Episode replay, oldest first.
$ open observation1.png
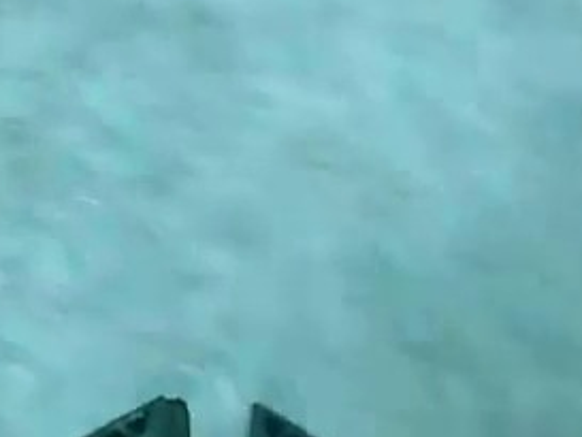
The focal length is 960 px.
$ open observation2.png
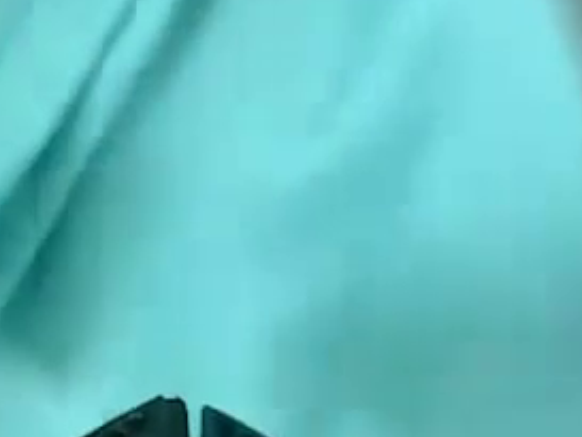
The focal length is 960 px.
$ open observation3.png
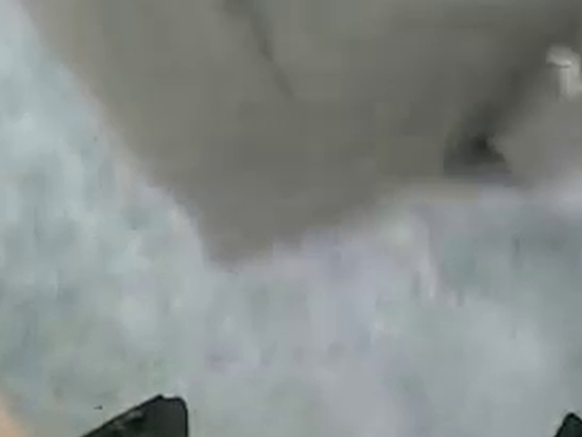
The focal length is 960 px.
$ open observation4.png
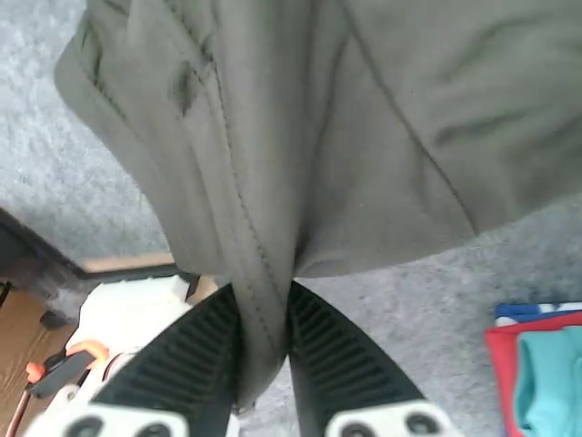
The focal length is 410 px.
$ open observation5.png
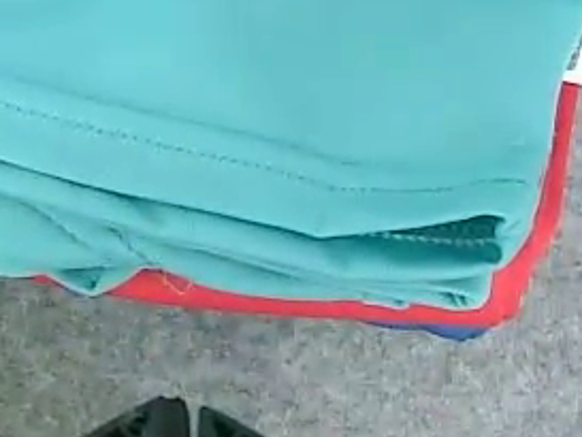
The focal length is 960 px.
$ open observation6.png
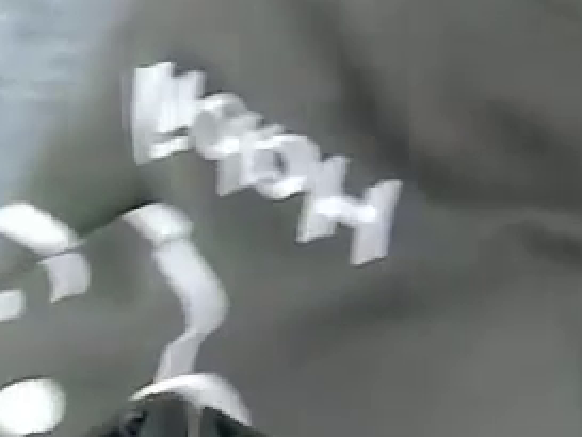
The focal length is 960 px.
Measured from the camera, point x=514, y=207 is 26.5 cm away.
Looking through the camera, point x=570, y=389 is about 27.0 cm away.
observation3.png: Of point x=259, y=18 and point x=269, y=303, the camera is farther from point x=269, y=303.
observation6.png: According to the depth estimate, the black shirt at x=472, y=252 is 26.0 cm from the camera.
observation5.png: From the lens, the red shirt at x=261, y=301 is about 22.8 cm away.
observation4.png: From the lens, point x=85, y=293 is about 24.1 cm away.
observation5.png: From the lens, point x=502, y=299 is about 21.4 cm away.
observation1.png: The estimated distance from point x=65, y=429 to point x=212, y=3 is 10.4 cm.
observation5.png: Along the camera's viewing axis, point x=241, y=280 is 20.6 cm out.
